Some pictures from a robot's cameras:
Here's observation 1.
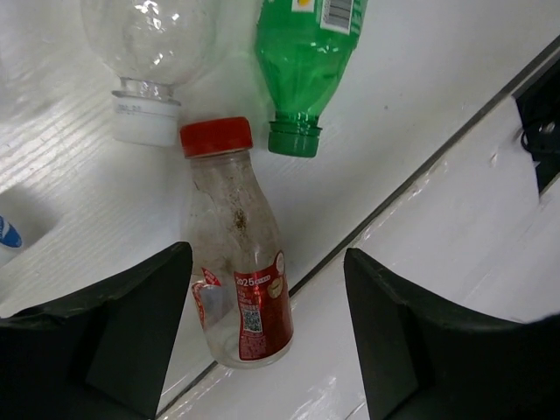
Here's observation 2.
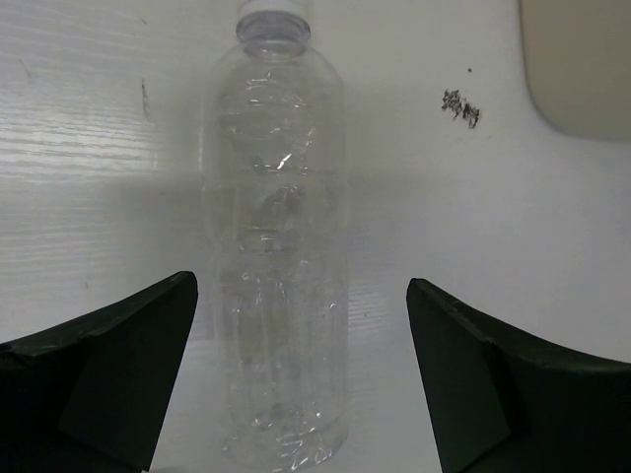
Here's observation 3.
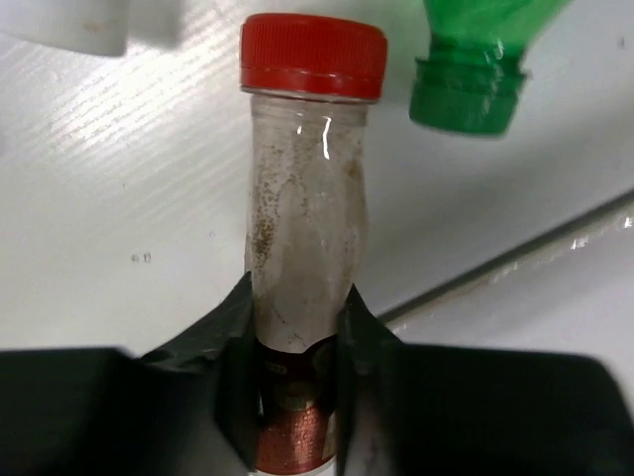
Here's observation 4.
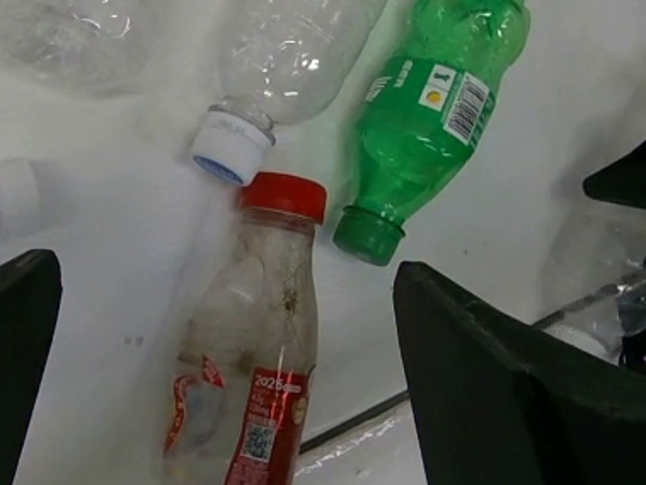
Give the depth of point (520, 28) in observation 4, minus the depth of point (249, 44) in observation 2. 15.9 cm
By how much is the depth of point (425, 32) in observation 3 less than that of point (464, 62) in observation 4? 18.9 cm
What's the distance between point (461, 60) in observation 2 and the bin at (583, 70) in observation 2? 6.1 cm
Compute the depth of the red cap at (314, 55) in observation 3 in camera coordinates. 8.2 cm
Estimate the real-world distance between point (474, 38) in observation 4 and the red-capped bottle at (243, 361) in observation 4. 19.0 cm
